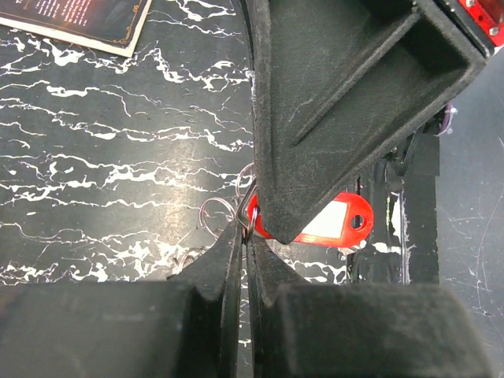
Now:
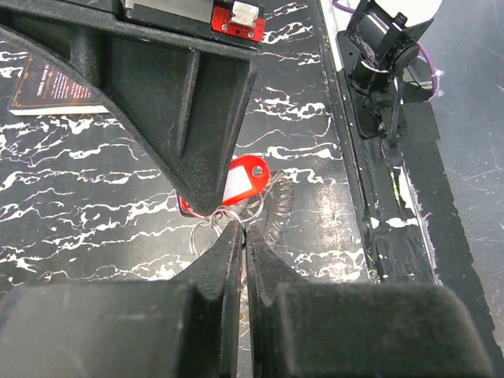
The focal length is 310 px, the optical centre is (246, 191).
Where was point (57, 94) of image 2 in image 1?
[44, 10]
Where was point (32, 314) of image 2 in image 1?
on the gripper
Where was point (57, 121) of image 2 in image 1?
[37, 43]
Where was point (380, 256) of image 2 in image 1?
[360, 276]
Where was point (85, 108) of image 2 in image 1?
[77, 37]
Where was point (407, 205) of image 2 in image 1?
[395, 233]
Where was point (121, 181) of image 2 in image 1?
[106, 136]
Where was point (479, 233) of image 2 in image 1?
[450, 273]
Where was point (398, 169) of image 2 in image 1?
[396, 196]
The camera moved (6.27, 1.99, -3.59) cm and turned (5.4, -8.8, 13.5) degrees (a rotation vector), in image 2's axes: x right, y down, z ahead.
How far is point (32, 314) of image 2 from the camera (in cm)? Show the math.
Match in image 1: it moves with the camera, so can't triangulate
Depth ≈ 3.2 cm
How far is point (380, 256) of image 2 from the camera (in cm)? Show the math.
Match in image 1: (360, 276)
Lens distortion: small
Without the rotation = (360, 276) rotated by (-5.4, 8.8, -13.5) degrees = (444, 278)
Disparity in x = 444 - 380 = 64 px
Pixels from centre = 444 - 246 = 198 px
Depth = (focal length × move right - pixels from centre × move ahead) / disparity = (310 × 6.27 - 198 × (-3.59)) / 64 = (1943.7 - (-710.82)) / 64 = 2654.52 / 64 = 41.5 cm
